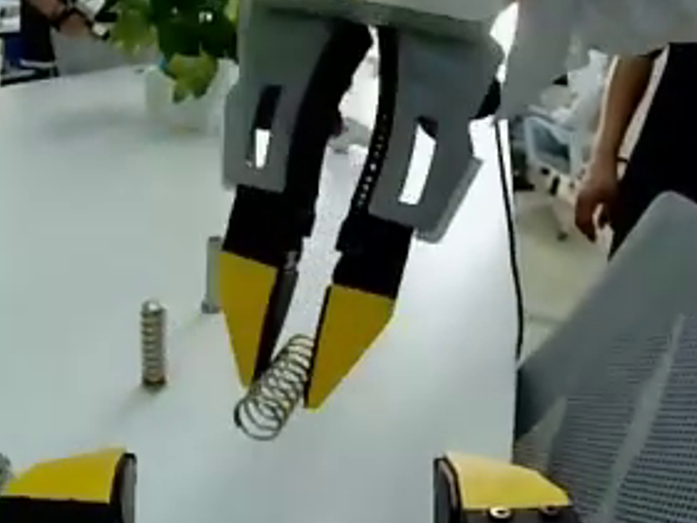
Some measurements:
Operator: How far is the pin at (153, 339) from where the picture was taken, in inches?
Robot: 11.1 inches
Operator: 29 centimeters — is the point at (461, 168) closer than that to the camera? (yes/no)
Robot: yes
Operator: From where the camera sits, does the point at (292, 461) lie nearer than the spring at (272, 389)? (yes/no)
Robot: no
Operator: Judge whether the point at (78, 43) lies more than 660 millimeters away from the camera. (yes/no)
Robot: yes
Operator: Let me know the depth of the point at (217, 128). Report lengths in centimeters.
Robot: 86.3 centimeters
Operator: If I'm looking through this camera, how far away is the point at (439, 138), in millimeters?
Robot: 154 millimeters
